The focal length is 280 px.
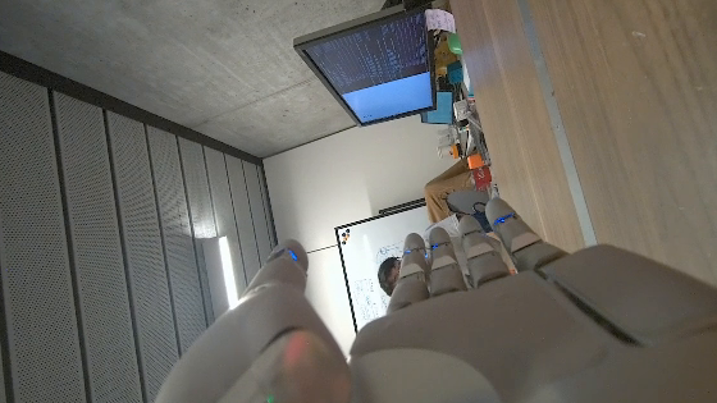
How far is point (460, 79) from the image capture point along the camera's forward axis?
4.025ft

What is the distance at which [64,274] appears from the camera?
1.19m

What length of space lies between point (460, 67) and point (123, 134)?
1702 millimetres

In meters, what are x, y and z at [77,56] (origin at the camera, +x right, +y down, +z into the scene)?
(-1.187, -0.557, 1.316)

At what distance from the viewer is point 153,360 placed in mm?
1391

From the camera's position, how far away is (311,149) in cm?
256.5

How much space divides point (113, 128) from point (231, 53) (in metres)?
0.71

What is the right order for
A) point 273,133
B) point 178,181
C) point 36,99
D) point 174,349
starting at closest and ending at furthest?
point 36,99, point 174,349, point 178,181, point 273,133

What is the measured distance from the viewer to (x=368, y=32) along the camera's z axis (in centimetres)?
79.8

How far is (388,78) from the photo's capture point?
103.5 centimetres

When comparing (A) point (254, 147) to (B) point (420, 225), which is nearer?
(B) point (420, 225)

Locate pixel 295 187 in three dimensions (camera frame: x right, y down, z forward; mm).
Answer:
(-555, -107, 2571)

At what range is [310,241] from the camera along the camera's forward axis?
2479 mm

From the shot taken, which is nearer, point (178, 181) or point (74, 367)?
point (74, 367)

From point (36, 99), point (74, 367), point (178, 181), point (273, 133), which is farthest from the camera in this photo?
point (273, 133)

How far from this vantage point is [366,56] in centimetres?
89.6

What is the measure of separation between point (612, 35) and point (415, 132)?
225.3 cm

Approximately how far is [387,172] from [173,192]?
1486 millimetres

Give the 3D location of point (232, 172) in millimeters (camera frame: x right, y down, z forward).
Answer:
(-969, -201, 2273)

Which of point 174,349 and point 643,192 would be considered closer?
point 643,192

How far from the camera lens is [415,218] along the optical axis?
6.539ft

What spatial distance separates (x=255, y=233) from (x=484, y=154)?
6.177 ft

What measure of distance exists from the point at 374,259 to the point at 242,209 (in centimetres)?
109.7
